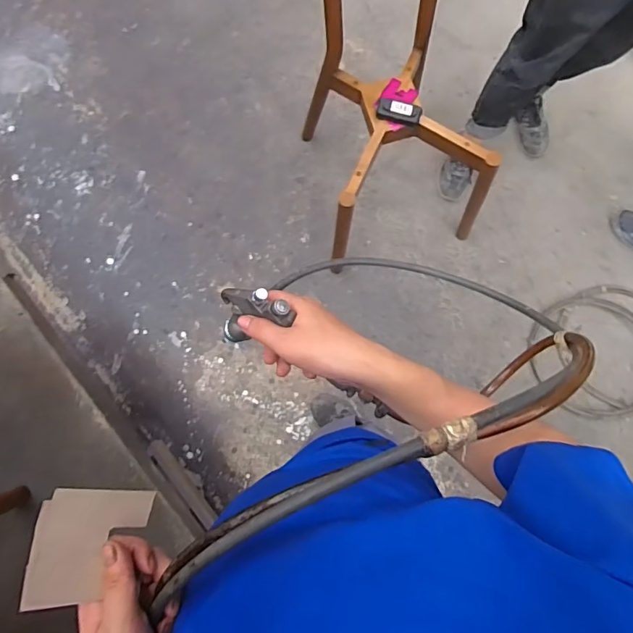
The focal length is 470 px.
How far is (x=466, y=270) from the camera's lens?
156.8cm

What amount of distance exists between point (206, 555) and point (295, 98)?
5.355ft

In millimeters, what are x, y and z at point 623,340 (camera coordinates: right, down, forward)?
(1000, 79, 1536)

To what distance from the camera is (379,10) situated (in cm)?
186.2

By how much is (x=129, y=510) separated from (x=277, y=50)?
5.759ft

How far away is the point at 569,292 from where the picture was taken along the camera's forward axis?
5.082 feet

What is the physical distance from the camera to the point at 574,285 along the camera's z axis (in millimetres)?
1580

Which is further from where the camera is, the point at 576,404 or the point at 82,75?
the point at 82,75

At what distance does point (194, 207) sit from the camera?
5.371 feet

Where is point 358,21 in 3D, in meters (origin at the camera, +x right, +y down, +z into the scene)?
(0.149, -1.036, 1.654)

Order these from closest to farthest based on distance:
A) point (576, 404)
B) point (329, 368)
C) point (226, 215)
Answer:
point (329, 368), point (576, 404), point (226, 215)

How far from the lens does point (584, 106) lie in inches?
63.42

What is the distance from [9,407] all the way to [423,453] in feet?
3.717

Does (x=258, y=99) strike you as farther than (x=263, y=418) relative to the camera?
Yes

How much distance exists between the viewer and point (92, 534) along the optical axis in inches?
14.68

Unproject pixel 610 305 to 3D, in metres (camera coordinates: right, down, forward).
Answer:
(0.961, -0.037, 1.537)

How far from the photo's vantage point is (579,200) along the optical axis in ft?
5.187

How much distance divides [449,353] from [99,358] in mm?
1147

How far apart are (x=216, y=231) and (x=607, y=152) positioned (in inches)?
54.87

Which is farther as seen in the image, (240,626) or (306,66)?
(306,66)

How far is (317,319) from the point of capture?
0.440 metres

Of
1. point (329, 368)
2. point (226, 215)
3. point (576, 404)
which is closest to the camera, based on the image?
point (329, 368)

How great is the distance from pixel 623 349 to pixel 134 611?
1645mm
